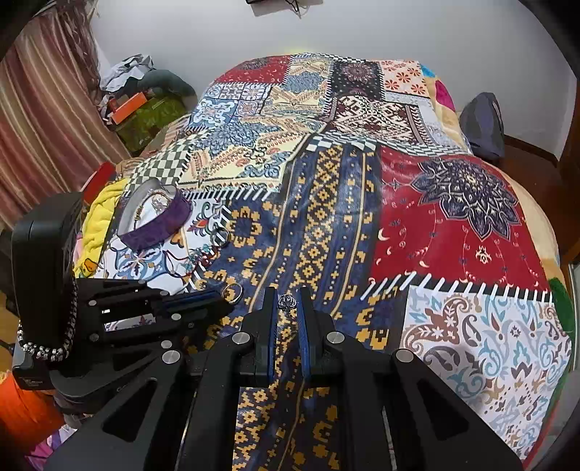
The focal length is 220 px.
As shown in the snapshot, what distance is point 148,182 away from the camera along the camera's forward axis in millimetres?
267

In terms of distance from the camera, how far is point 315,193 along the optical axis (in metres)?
0.198

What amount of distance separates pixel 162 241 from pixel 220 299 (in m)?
0.128

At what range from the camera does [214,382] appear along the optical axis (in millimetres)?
55

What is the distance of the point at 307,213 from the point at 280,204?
2.9 cm

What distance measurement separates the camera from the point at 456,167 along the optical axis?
0.149 metres

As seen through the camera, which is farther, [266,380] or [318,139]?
[318,139]

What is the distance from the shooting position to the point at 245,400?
0.403 ft

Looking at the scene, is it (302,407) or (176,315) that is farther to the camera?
(176,315)

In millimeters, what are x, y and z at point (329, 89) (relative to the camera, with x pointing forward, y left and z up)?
(465, -118, 379)

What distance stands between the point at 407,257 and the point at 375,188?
8.2 centimetres

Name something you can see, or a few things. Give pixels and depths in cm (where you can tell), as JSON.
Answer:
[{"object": "orange cardboard box", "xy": [129, 103], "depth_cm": 103.0}, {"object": "dark grey bag", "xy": [484, 125]}, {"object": "glossy patchwork-print bedspread", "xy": [326, 202], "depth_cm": 19.5}]

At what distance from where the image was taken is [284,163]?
8.47 inches

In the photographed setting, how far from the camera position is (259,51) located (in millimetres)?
1022

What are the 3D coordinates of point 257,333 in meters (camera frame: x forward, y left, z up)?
(0.084, 0.010, -0.038)

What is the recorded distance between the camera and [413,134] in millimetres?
338

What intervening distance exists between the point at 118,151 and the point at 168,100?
0.588 metres

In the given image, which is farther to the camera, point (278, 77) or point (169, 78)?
point (169, 78)
